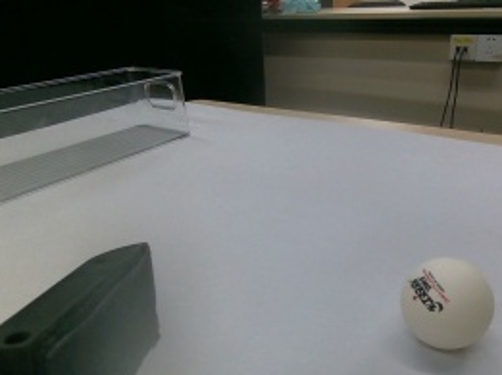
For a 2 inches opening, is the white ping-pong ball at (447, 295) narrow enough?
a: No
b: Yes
b: Yes

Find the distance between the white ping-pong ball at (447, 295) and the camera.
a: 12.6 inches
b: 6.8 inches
b: 6.8 inches

